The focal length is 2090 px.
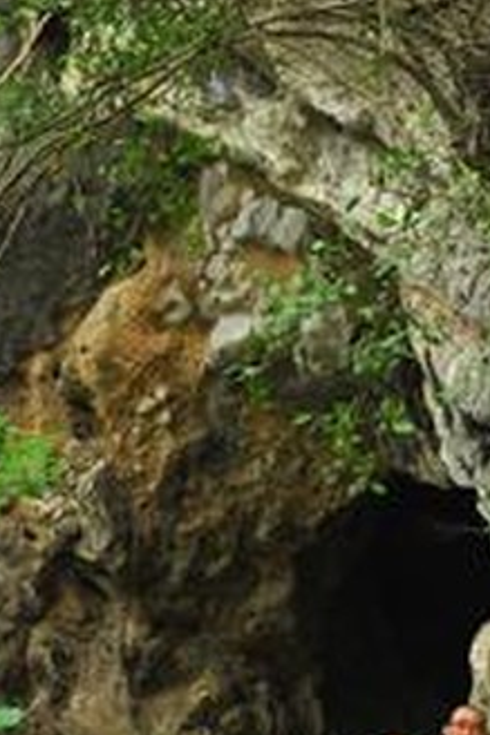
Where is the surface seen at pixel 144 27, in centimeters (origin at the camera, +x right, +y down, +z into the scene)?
(-48, -164, 1019)

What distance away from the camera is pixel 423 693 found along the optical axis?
2114 cm

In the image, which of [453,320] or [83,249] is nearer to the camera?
[453,320]

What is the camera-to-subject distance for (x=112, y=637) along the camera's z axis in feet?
60.6

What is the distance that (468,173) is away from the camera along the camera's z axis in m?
10.5

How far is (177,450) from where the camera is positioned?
17.8 meters

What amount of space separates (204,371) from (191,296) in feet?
2.11

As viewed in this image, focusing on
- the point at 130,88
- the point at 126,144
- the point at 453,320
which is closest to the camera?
the point at 130,88

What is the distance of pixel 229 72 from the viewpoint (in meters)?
14.6

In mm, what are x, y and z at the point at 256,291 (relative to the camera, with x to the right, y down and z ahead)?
(91, -604, 16685)

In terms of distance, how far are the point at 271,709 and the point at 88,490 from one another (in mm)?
2656

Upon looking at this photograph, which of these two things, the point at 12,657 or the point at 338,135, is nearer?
the point at 338,135

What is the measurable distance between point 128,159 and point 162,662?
5.56 metres

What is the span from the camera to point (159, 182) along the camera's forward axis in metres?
16.7

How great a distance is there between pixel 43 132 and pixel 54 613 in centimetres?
951

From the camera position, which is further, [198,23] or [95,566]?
[95,566]

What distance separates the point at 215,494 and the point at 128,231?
7.78ft

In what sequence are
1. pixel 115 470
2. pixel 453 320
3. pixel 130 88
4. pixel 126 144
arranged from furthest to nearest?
1. pixel 115 470
2. pixel 126 144
3. pixel 453 320
4. pixel 130 88

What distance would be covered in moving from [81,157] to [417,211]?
2.21 m

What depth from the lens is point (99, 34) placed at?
10310 millimetres

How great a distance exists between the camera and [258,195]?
16293 millimetres

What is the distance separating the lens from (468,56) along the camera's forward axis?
36.6ft

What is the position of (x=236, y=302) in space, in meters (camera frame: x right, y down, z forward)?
(-0.07, -0.52, 16.92)
